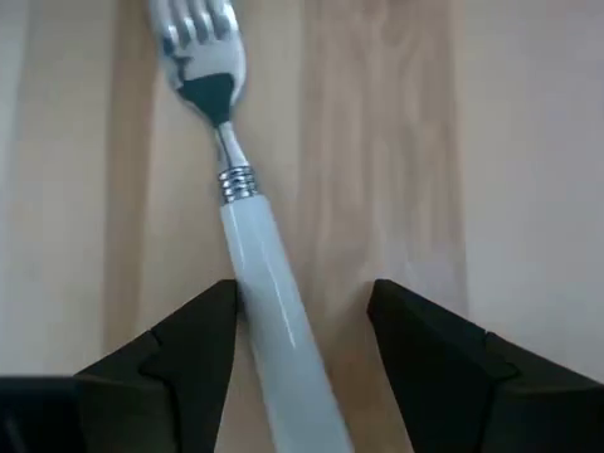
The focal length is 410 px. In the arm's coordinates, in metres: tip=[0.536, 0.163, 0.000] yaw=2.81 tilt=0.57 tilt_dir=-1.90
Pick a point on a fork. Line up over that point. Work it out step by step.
Fork: pixel (195, 25)
Going straight down, the gripper lands at: (307, 296)
Gap right in the image: about -0.032 m
Gap up in the image: about 0.074 m
Image right, in the arm's axes = (cos(yaw), sin(yaw)) = (cos(2.81), sin(2.81)) = (-0.946, 0.326)
Image up, in the arm's axes = (-sin(yaw), cos(yaw)) = (-0.326, -0.946)
Move = gap right * image right + gap up * image up = -0.032 * (-0.946, 0.326) + 0.074 * (-0.326, -0.946) = (0.006, -0.080) m
New position = tip + move = (0.536, 0.163) + (0.006, -0.080) = (0.542, 0.083) m
Distance to move = sqrt(0.006^2 + (-0.080)^2) = 0.080 m
Lined up before moving (within 0.02 m)? 0.080 >= 0.02, so no
